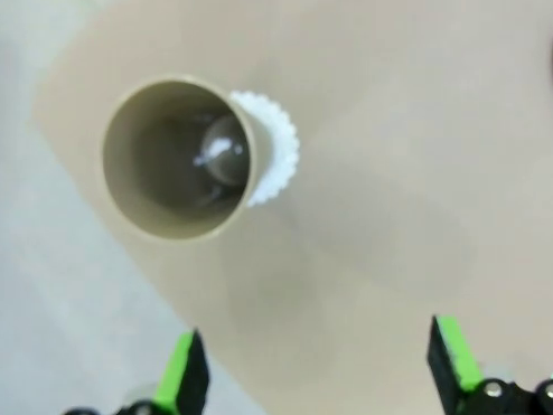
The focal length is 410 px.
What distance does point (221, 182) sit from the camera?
357 millimetres

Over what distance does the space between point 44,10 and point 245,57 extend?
240 millimetres

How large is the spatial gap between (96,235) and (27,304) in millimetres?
155

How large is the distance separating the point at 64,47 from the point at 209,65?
0.165 metres

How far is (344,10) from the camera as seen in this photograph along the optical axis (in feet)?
1.067

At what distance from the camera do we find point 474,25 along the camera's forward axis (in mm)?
313

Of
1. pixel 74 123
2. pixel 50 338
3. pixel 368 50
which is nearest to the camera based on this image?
pixel 368 50

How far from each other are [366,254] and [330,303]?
5.7 cm

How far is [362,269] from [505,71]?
0.745 ft

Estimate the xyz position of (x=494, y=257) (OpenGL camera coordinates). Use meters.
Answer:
(0.205, -0.049, -0.345)

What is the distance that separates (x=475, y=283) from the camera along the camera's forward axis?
0.351m

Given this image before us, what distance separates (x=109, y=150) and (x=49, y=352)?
0.371m

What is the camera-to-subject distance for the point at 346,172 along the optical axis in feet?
1.143

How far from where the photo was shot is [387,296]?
362 millimetres

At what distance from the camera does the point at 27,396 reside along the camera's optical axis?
454 mm

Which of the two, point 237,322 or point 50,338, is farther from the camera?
point 50,338

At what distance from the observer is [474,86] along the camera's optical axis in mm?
323

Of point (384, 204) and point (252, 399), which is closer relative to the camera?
point (384, 204)

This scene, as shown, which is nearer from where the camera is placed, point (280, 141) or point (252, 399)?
point (280, 141)

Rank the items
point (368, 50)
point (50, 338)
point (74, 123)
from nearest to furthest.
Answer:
point (368, 50) < point (74, 123) < point (50, 338)

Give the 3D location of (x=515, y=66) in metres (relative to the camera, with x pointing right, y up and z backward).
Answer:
(0.220, 0.129, -0.314)

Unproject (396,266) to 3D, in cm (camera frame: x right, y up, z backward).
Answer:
(10.9, -5.4, -35.7)

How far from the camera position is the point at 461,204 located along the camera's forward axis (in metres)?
0.341
